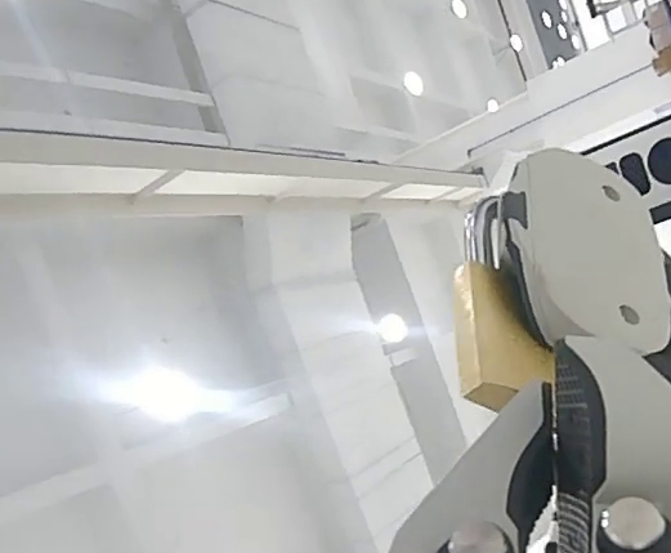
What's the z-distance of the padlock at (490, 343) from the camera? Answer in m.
0.153 m
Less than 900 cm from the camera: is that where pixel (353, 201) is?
yes
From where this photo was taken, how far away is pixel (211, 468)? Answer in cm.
386.1 cm
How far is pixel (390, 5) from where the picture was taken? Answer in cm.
684.3 cm
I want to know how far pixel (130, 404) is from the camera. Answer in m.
3.722 m
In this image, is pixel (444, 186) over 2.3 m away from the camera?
yes
